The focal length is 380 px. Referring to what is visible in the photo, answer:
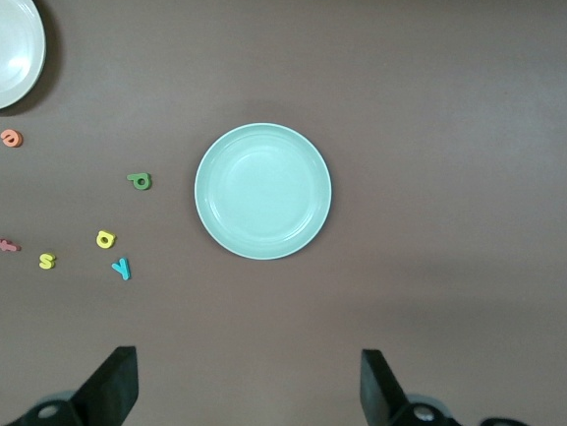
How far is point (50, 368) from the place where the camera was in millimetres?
627

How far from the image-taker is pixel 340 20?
545 millimetres

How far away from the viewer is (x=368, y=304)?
600 millimetres

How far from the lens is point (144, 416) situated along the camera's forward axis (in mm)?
635

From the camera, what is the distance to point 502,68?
0.55m

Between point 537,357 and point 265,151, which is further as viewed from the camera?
point 537,357

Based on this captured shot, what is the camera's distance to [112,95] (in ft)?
1.84

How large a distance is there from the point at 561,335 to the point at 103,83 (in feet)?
2.66

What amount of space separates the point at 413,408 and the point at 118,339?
616mm

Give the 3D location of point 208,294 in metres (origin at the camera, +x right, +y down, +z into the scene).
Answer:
(-0.119, 0.130, 0.602)

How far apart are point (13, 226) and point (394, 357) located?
0.65 metres

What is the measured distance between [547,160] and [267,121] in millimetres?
420

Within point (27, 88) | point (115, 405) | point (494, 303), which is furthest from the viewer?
point (494, 303)

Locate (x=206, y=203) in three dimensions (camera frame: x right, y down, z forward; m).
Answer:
(-0.115, -0.015, 0.568)

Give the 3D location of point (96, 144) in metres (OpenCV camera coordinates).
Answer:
(-0.284, -0.104, 0.572)

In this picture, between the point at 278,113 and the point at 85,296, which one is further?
the point at 85,296

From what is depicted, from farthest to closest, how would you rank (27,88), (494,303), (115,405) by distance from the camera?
(494,303) → (27,88) → (115,405)

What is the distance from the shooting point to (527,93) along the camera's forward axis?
1.822 feet

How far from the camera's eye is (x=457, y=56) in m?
0.55

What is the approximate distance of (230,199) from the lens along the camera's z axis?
1.889 ft

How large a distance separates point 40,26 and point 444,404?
84.6 cm

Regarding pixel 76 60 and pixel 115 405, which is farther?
pixel 76 60

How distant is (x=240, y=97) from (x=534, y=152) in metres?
0.44
